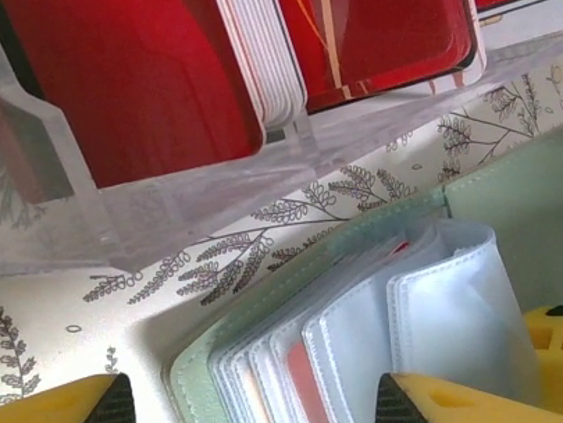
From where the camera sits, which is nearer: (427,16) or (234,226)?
(427,16)

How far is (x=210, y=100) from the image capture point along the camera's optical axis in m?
0.072

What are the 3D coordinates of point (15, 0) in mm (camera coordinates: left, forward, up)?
(35, 68, 28)

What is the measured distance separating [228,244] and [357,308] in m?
0.036

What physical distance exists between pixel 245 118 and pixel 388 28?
0.030 meters

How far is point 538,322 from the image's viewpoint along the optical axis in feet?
0.573

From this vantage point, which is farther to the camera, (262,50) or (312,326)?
(312,326)

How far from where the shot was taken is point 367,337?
0.139 metres

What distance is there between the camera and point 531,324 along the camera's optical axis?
0.174 m

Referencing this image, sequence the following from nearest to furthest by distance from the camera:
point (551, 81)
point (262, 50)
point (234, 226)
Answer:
point (262, 50), point (234, 226), point (551, 81)

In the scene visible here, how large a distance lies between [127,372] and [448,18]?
9.8 centimetres

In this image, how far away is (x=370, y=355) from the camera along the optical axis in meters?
0.140

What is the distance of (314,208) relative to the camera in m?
0.153

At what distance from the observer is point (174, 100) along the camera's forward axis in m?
0.073

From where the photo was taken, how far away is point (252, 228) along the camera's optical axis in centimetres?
14.1

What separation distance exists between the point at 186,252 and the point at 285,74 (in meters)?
0.066

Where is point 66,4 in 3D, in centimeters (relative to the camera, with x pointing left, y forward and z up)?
(2.8, 6.8, 2.7)
